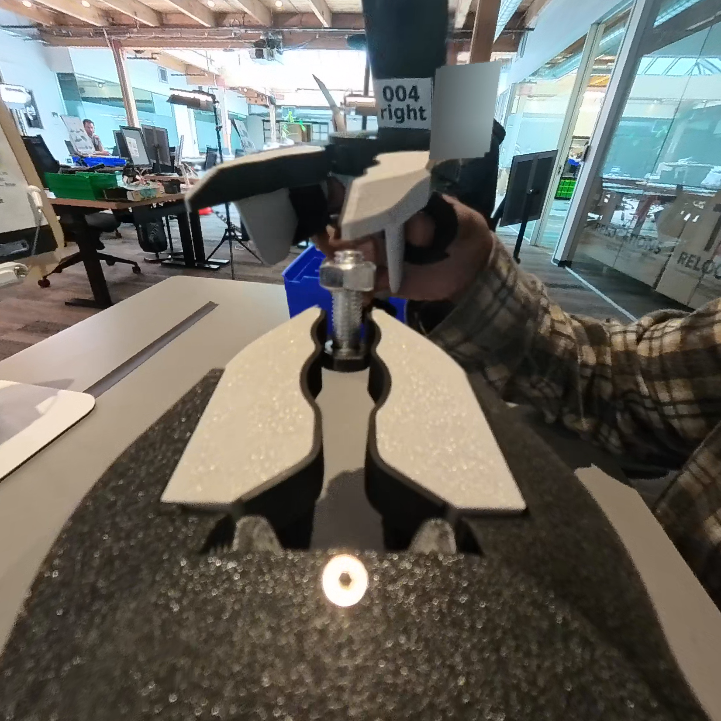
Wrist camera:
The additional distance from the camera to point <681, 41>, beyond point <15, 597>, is 90.6 inches.
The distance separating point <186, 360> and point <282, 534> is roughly 12.2 inches.
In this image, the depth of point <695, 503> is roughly 12.0 inches.
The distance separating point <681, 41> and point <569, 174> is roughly 71.5 inches.
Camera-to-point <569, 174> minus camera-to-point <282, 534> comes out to 159.6 inches.
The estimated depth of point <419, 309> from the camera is 13.0 inches.
